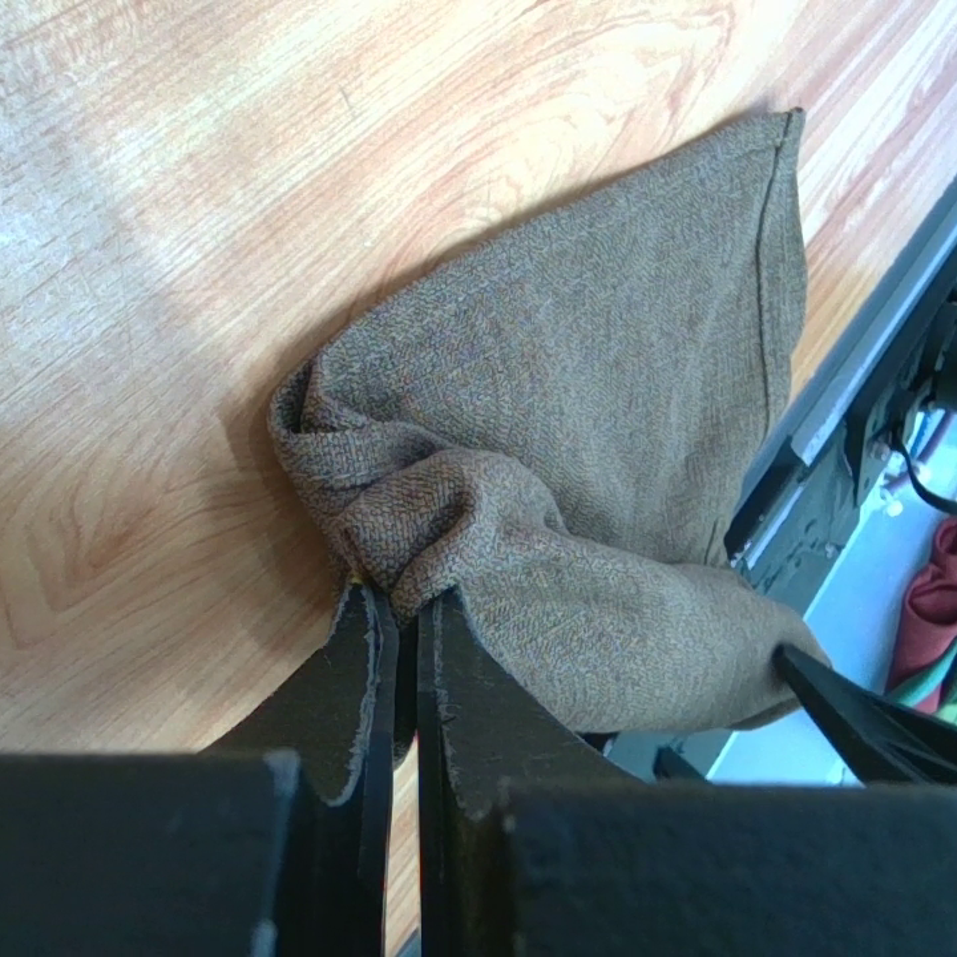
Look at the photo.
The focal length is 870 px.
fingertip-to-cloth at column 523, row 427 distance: 5.7 centimeters
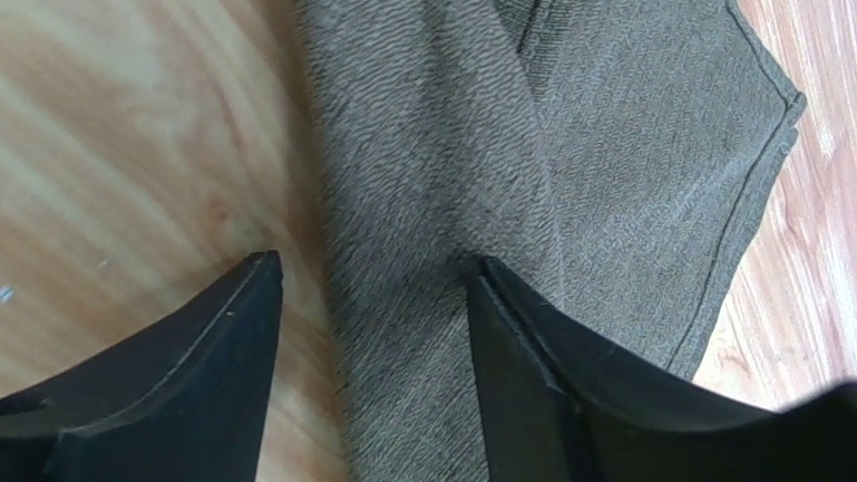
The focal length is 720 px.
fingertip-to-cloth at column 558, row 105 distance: 7.7 centimeters
